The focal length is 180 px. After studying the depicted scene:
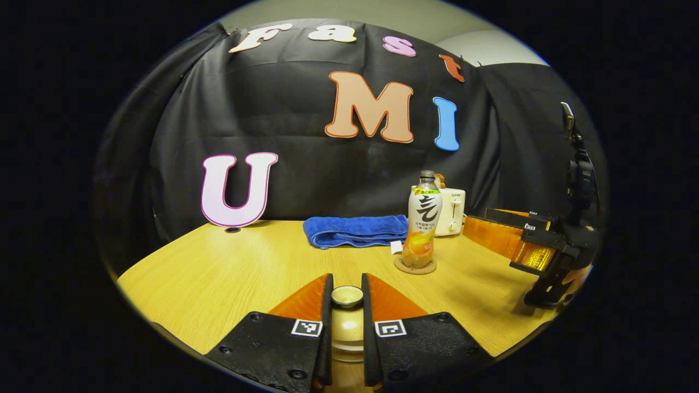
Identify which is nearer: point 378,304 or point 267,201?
point 378,304

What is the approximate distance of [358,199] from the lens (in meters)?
0.654

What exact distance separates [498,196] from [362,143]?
2.344 feet

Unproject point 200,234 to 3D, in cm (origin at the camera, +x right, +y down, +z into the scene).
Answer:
(-44.4, 11.7, 37.8)

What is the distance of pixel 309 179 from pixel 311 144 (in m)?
0.143

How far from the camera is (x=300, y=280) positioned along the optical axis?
252mm

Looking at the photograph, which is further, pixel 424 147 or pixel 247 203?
pixel 424 147

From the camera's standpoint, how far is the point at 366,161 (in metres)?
0.619

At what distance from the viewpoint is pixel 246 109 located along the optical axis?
19.92 inches

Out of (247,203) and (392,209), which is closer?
(247,203)

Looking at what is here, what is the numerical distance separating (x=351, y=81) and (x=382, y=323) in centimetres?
74.4

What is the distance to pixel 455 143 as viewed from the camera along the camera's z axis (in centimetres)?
68.1

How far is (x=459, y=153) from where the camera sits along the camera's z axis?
2.274ft

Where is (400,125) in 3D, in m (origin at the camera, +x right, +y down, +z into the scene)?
(0.202, -0.331, 0.603)

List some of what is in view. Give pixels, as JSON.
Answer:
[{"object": "lid knob", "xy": [347, 296]}]

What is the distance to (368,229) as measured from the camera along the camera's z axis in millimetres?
478

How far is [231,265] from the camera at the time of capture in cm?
26.0

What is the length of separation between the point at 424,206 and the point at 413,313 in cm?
21.3
